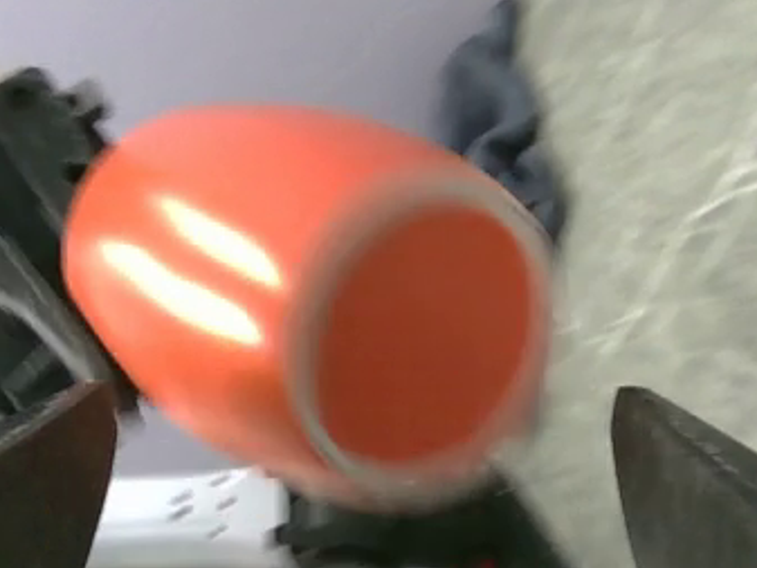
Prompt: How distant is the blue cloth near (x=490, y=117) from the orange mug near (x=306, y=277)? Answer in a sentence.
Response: The orange mug near (x=306, y=277) and the blue cloth near (x=490, y=117) are 596 millimeters apart.

